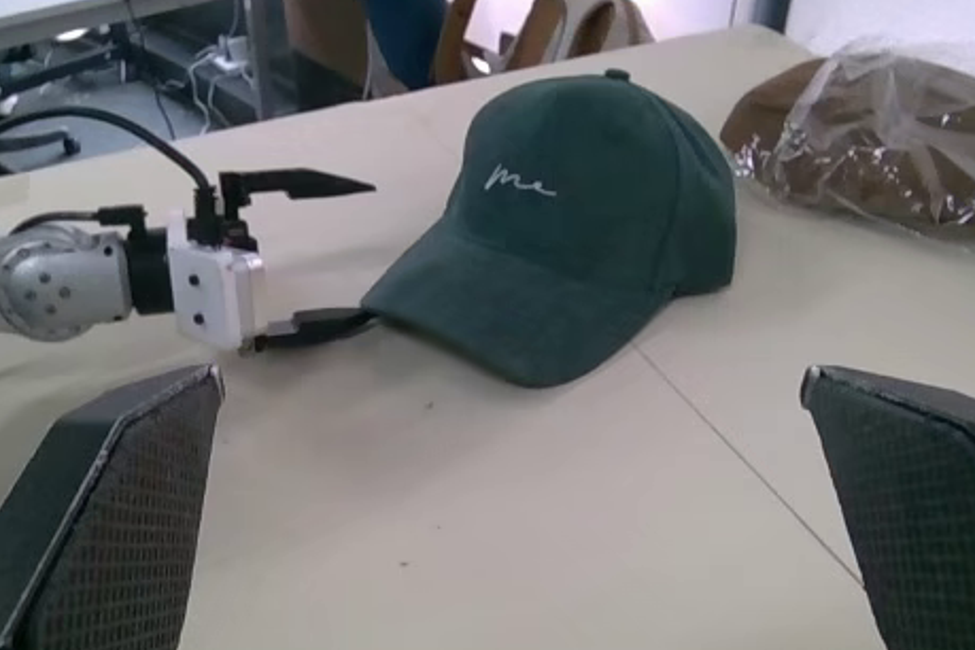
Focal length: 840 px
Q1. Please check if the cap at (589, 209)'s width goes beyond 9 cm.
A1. Yes

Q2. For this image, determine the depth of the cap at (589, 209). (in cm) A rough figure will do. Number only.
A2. 48

